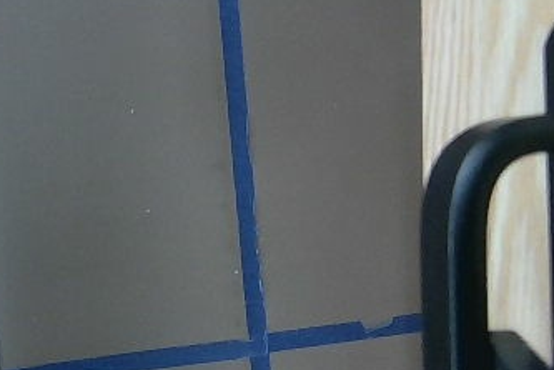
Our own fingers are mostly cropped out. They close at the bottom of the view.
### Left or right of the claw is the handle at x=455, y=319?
Right

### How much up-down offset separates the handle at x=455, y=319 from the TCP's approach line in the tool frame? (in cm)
Up: 1.7 cm

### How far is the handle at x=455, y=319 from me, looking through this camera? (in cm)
About 13.5 cm

